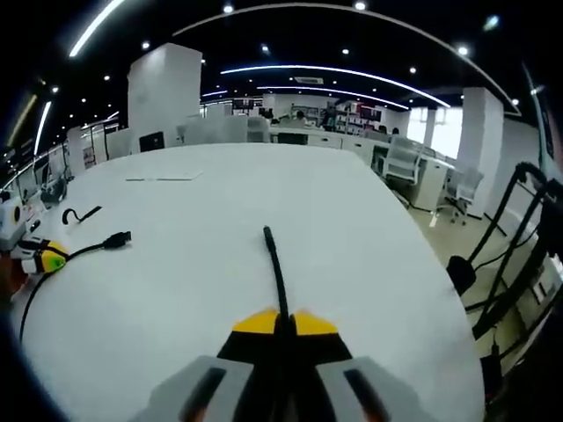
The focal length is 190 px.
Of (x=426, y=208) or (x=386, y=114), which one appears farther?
(x=386, y=114)

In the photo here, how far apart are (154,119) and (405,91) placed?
6802 millimetres

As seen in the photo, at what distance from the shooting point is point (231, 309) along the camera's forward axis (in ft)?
0.41

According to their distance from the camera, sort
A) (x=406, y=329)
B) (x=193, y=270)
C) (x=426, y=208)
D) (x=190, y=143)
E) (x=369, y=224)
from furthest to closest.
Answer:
1. (x=426, y=208)
2. (x=190, y=143)
3. (x=369, y=224)
4. (x=193, y=270)
5. (x=406, y=329)

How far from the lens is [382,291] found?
5.55 inches

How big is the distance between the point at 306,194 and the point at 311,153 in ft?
1.36

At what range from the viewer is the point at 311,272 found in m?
0.16

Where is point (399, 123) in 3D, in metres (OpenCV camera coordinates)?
(4.368, -3.744, 5.182)

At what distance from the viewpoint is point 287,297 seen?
0.14 metres

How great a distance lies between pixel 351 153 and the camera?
0.78 metres

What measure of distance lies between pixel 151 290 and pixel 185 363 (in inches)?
3.08

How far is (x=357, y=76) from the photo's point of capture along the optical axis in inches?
152.55

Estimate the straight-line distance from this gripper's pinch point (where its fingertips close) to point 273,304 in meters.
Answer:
0.02

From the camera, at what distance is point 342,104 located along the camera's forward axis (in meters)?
5.28

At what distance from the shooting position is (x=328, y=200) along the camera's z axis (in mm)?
300

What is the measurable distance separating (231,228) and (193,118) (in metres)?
2.79

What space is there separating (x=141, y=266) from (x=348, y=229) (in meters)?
0.25

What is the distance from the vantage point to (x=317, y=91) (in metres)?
5.11

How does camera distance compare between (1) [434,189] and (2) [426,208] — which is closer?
(1) [434,189]

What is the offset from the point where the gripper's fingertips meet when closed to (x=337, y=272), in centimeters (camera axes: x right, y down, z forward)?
(3.9, -0.9, 3.6)

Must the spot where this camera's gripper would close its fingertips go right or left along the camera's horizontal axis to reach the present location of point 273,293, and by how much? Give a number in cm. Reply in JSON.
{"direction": "left", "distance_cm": 2.0}

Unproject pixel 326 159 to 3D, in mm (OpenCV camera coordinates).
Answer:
(144, -213, 582)

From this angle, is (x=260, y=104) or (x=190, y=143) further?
(x=260, y=104)

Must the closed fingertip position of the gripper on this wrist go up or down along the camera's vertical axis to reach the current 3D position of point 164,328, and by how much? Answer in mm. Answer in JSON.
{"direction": "down", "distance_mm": 24}

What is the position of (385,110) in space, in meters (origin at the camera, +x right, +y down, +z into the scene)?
(3.786, -4.184, 5.132)

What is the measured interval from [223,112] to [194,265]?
8.375ft

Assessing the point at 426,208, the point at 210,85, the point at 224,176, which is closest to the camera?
the point at 224,176
